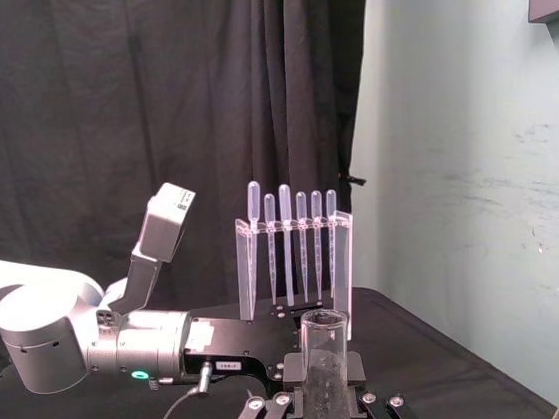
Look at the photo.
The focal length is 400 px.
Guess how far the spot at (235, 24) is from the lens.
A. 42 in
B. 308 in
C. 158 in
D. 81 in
A. 42 in
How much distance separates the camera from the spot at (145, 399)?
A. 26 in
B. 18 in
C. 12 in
B. 18 in
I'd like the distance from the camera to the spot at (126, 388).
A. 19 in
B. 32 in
A. 19 in
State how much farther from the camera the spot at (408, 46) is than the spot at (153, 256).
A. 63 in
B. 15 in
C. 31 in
C. 31 in
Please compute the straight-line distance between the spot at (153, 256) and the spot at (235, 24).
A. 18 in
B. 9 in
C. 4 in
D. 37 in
D. 37 in
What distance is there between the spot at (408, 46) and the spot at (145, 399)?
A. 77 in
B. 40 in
B. 40 in
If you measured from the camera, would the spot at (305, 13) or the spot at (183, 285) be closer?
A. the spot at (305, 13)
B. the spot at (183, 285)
A. the spot at (305, 13)
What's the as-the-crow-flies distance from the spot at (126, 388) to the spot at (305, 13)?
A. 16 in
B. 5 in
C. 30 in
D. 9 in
C. 30 in
